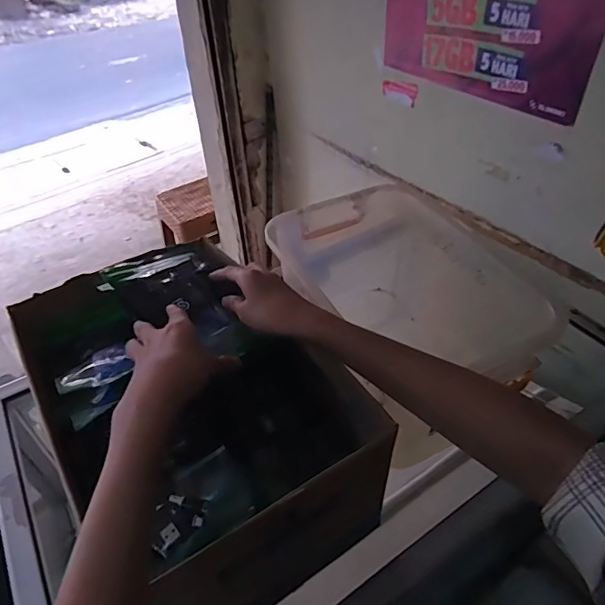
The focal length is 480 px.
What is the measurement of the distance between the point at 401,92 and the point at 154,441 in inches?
33.11

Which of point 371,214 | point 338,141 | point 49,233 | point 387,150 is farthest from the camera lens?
point 49,233

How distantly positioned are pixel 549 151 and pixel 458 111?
180 mm

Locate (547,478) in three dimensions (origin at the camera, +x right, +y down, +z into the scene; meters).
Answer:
(0.167, 0.120, 0.326)

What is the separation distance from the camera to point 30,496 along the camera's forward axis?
54.9cm

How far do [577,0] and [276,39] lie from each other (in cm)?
73.6

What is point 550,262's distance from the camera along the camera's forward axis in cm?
84.7

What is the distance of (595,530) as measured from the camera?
10.50 inches

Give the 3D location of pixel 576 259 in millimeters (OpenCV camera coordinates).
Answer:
(468, -74, 815)

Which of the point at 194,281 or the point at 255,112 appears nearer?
the point at 194,281

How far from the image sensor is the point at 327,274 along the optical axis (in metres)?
0.875

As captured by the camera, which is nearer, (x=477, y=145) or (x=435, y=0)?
(x=435, y=0)

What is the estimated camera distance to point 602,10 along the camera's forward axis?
594 millimetres

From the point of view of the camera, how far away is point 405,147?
0.982 m

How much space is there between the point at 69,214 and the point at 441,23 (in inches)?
93.21

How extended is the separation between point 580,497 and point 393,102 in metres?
0.843

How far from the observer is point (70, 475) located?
41.5 cm

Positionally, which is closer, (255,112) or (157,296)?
(157,296)

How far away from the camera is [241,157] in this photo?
137.5cm

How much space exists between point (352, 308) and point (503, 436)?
0.525 meters

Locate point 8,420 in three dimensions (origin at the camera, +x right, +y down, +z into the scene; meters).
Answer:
(-0.382, 0.153, 0.619)

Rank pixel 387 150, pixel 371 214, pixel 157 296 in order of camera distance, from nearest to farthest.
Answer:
pixel 157 296, pixel 371 214, pixel 387 150

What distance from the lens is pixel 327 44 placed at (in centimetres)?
102.3
